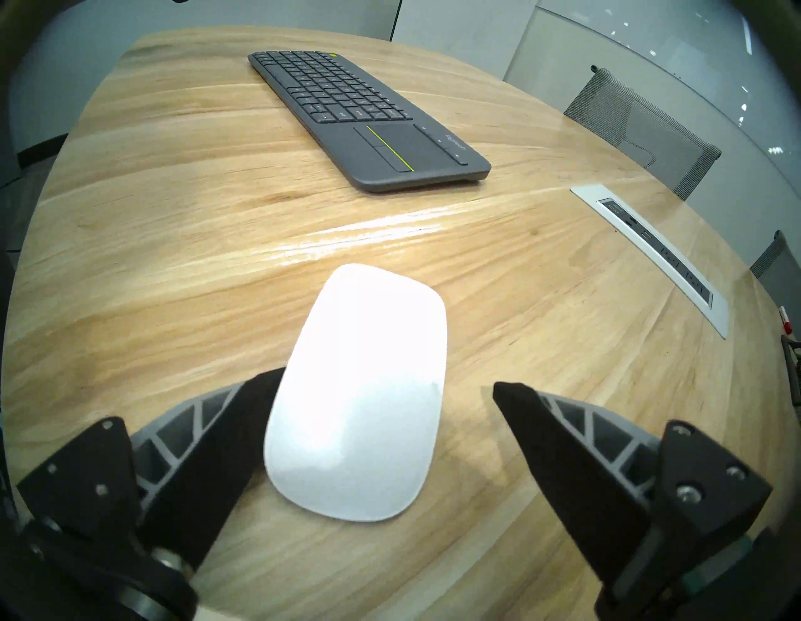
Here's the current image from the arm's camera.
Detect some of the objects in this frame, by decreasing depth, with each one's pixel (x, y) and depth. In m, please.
1. gray mesh chair: [673, 154]; 0.687 m
2. black keyboard: [380, 141]; 0.247 m

